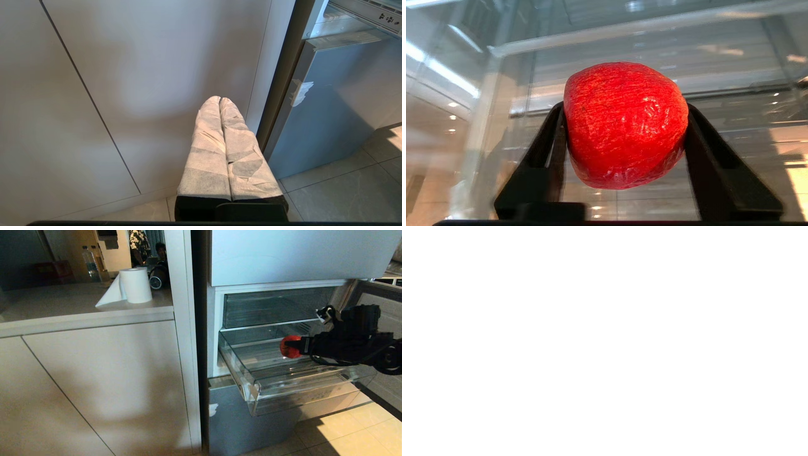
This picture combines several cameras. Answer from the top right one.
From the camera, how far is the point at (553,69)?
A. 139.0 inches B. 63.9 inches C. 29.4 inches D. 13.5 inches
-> D
